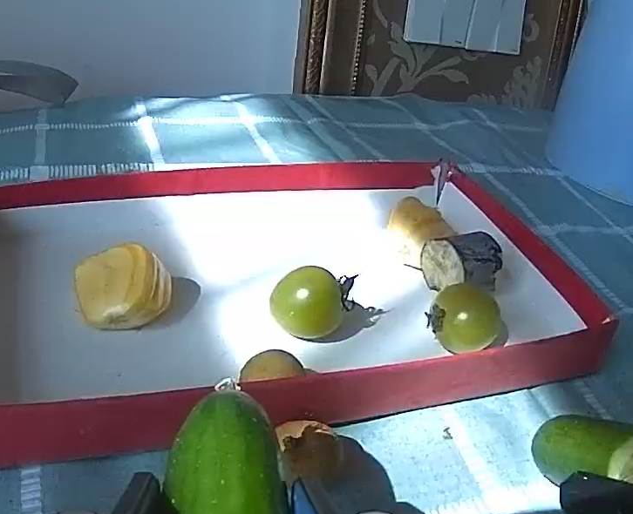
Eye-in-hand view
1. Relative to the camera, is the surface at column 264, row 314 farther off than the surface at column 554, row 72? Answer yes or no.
No
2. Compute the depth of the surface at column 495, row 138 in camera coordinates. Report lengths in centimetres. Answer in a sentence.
As far as I can tell, the surface at column 495, row 138 is 61.7 cm from the camera.
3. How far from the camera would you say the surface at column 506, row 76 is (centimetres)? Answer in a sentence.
The camera sees the surface at column 506, row 76 at a depth of 82.3 cm.
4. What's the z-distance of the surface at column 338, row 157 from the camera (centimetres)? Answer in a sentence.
The surface at column 338, row 157 appears at a camera distance of 52.6 cm.
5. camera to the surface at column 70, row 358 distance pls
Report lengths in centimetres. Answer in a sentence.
The z-distance from the camera to the surface at column 70, row 358 is 27.0 cm.
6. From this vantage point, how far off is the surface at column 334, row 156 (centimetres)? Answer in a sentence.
Measured from the camera, the surface at column 334, row 156 is 52.5 cm away.
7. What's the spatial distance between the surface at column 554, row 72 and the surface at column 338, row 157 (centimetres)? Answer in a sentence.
The real-world distance between the surface at column 554, row 72 and the surface at column 338, row 157 is approximately 48.8 cm.
